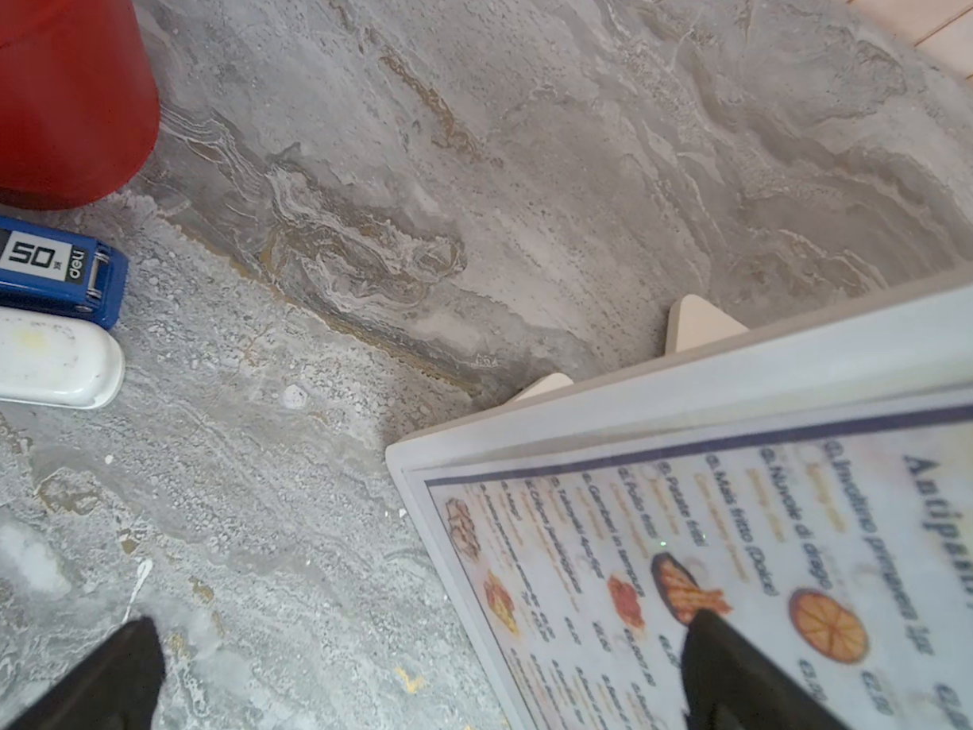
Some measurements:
Operator: What distance along the pointing axis separates the jaws from the red pencil cup? Give it in inches.
Robot: 3.9
Operator: Looking at the image, does the old menu sit to the right of the end effector?
Robot: Yep.
Operator: How far is the red pencil cup displaced sideways from the gripper fingers? Give it in inches. Positive means left.
Robot: 4.5
Operator: How far should the end effector advance along its axis to be level with the old menu? Give it in inches.
Robot: 1.0
